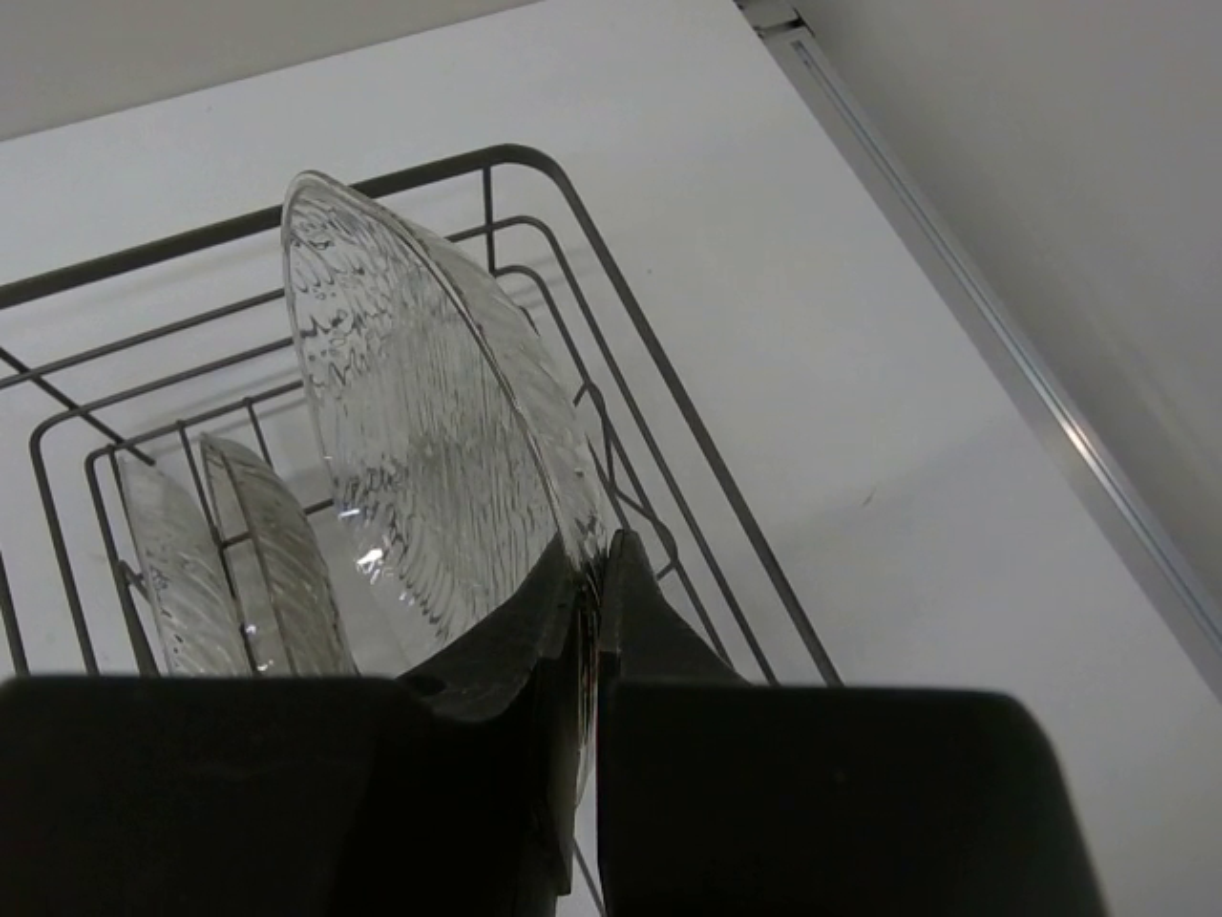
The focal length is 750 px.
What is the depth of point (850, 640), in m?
0.362
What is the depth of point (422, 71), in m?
0.448
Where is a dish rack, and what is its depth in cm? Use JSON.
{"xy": [569, 262], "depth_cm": 41.5}
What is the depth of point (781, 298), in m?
0.425
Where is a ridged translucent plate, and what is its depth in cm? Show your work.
Position in the image: (180, 562)
Opposite edges: (144, 578), (218, 558)
Apparent size = sqrt((218 - 144)^2 + (578 - 558)^2) = 77 px
True size ≈ 2.2 cm
Distance = focal length * true size / apparent size = 750 * 2.2 / 77 = 21.4 cm
